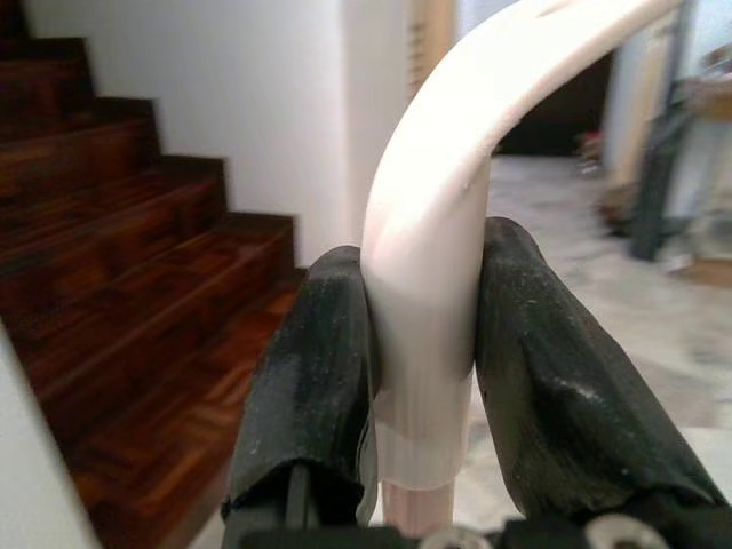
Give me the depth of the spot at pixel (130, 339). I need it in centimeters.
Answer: 86.9
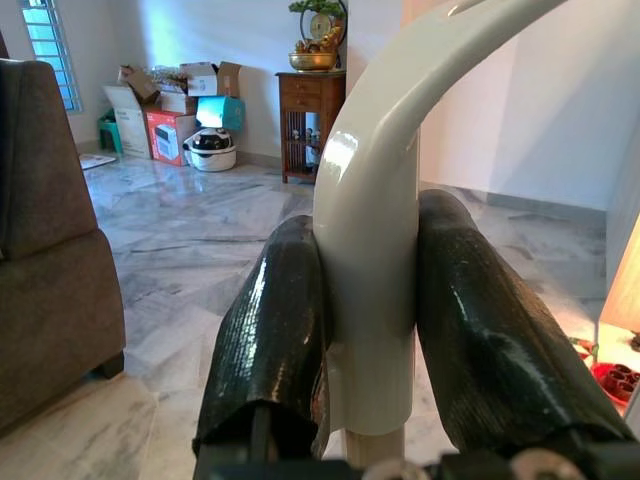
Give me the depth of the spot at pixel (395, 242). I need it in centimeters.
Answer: 7.3
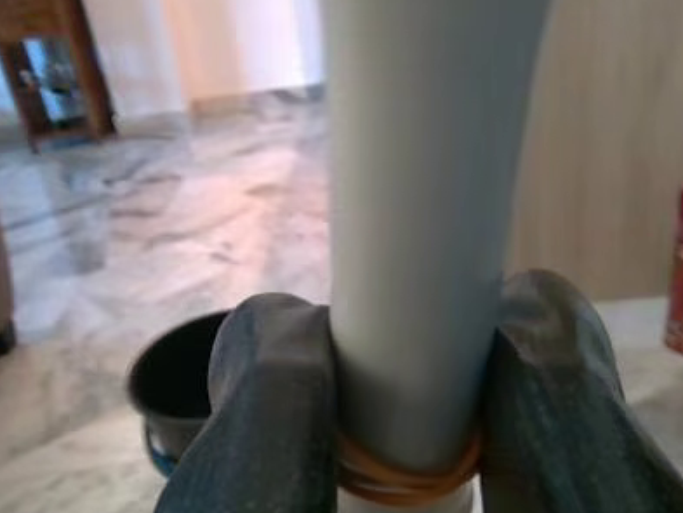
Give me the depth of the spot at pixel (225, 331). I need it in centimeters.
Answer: 9.4
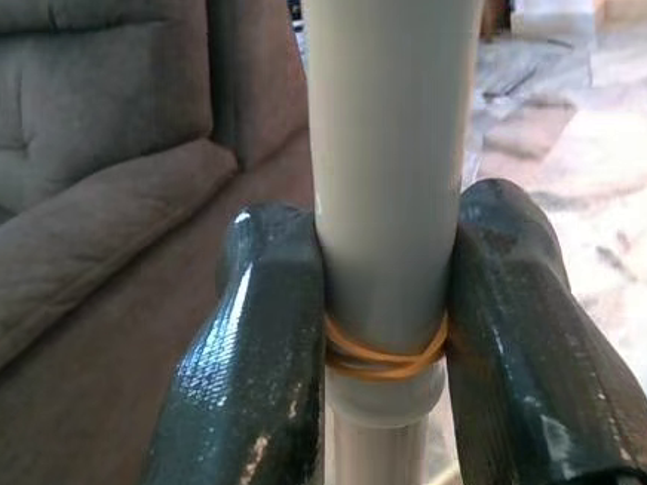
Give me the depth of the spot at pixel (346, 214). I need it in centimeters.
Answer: 7.8
